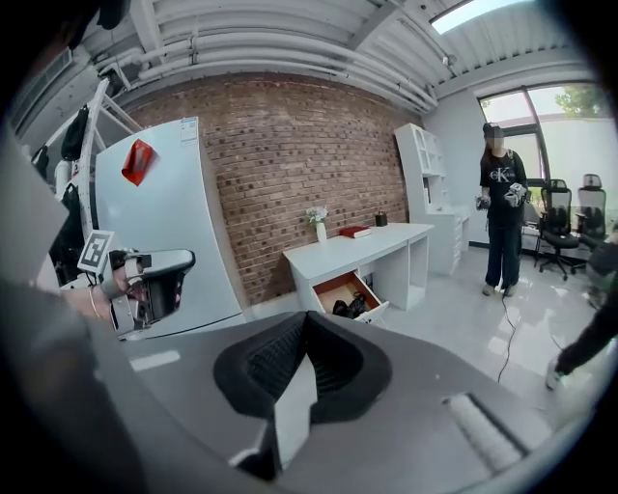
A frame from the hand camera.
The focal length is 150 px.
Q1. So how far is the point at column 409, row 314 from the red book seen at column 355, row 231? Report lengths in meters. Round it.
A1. The distance from the point at column 409, row 314 to the red book seen at column 355, row 231 is 0.9 m.

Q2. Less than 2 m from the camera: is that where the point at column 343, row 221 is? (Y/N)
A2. Y

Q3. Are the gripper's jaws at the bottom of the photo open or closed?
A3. The gripper looks open.

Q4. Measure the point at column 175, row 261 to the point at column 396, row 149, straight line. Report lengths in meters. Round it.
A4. The direct distance between the point at column 175, row 261 and the point at column 396, row 149 works out to 2.4 m.

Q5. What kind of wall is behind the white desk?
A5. A brown brick wall

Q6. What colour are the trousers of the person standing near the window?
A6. The trousers are dark.

